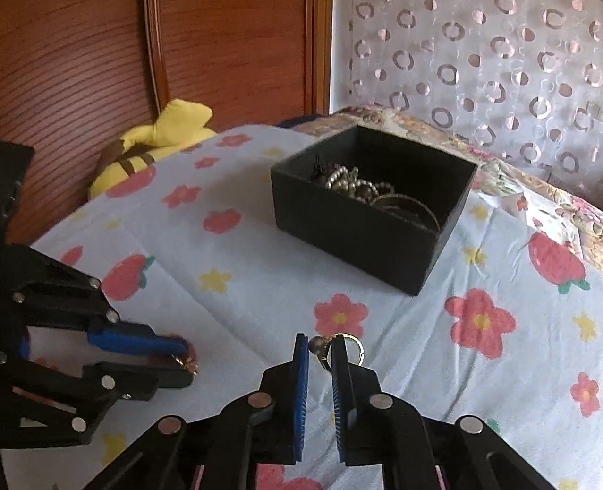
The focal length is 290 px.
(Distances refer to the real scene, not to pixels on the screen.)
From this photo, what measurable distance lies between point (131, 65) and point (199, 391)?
0.890 meters

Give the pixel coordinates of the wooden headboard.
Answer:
(85, 48)

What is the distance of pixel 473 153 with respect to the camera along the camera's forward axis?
1.057 meters

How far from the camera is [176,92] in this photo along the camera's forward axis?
758 millimetres

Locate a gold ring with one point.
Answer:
(318, 345)

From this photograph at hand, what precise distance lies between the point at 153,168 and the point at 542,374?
47.6 cm

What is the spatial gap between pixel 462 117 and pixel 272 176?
1951mm

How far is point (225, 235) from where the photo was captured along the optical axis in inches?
9.54

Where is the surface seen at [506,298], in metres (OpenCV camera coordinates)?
(0.155, 0.038, 0.178)

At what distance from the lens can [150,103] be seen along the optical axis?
2.408 feet

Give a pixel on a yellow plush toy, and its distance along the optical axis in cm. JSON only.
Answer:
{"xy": [156, 142], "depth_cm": 62.3}

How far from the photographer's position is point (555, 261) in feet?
0.666

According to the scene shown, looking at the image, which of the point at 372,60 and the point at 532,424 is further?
the point at 372,60

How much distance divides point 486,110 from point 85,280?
2073 millimetres

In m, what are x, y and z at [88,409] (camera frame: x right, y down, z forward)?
(-0.099, 0.071, 0.089)

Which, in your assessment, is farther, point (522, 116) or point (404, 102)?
point (404, 102)

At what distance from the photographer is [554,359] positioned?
0.439ft

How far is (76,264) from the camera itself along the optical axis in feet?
0.740

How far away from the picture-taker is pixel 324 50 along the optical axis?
6.034 feet

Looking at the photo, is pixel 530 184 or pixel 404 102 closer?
pixel 530 184
